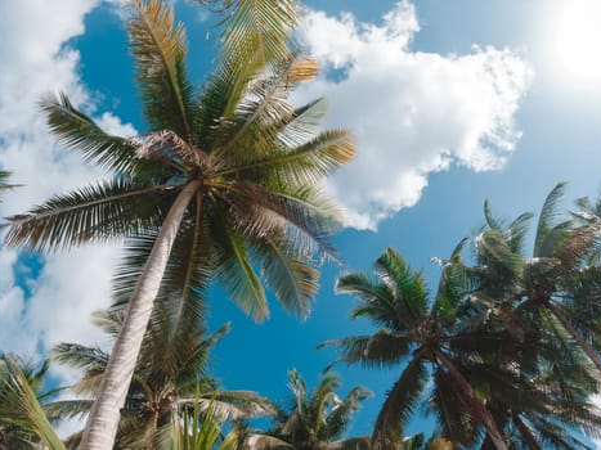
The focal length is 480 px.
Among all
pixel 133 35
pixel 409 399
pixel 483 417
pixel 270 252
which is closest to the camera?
pixel 133 35

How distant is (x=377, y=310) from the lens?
18.1m

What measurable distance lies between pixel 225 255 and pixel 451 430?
37.0 ft

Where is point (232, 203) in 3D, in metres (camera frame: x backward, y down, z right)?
(-10.11, -0.45, -1.43)

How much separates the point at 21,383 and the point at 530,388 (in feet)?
57.5

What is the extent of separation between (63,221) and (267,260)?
4.15 metres

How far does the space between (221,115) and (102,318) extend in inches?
450

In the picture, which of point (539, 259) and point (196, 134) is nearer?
point (196, 134)

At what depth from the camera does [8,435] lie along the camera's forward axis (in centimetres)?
1969

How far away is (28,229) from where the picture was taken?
29.3 feet

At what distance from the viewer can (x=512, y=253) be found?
53.8 feet

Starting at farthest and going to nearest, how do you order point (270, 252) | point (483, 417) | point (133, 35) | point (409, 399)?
point (409, 399), point (483, 417), point (270, 252), point (133, 35)

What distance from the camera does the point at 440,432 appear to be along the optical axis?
17536mm

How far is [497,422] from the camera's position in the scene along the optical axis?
60.9ft

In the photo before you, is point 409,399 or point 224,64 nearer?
point 224,64

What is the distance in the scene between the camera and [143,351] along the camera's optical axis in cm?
1004

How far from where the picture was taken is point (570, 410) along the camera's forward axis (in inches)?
654

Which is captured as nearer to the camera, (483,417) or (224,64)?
(224,64)

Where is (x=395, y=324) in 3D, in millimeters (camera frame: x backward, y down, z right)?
(-18115, 3795, 3626)

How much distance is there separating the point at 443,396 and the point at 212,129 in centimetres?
1311

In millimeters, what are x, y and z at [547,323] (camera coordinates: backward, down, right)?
(-17474, 3650, 9161)

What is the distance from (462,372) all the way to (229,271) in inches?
435

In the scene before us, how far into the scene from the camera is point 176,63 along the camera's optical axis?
966 centimetres
